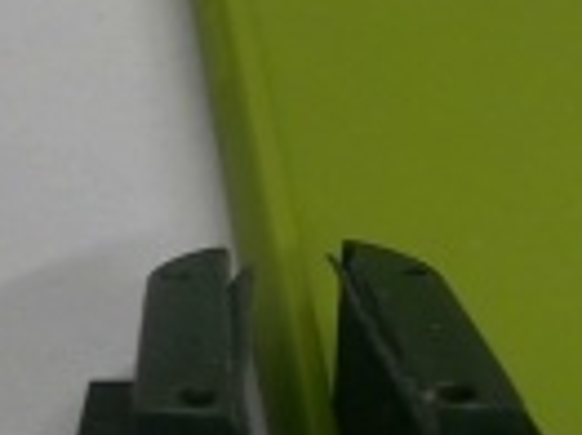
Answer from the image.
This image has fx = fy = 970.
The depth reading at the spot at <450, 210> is 12.6 centimeters.
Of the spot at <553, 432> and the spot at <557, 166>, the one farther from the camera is the spot at <557, 166>.
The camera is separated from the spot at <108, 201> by 12.1 centimeters.
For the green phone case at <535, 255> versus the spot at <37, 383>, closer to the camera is the spot at <37, 383>.
